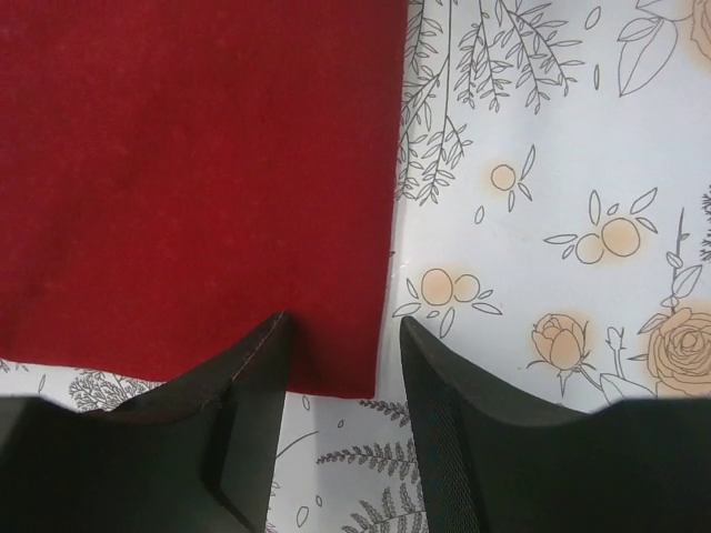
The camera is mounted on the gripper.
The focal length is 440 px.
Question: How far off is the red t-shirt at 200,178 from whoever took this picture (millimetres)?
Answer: 158 millimetres

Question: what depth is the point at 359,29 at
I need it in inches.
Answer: 5.8 inches

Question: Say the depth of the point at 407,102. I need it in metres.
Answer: 0.150 metres

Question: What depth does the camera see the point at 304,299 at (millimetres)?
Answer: 155 millimetres

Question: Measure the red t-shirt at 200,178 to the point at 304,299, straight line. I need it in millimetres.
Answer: 58 millimetres

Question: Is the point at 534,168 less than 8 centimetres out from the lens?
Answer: no

